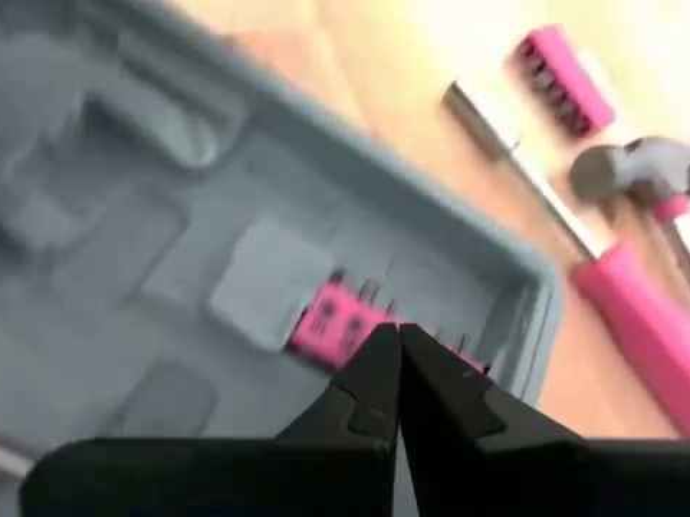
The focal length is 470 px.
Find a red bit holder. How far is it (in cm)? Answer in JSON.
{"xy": [559, 79], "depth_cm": 19.5}
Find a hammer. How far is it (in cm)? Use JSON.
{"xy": [656, 170], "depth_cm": 18.2}
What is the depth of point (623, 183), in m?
0.18
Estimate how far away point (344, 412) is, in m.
0.06
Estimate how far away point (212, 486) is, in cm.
3.5
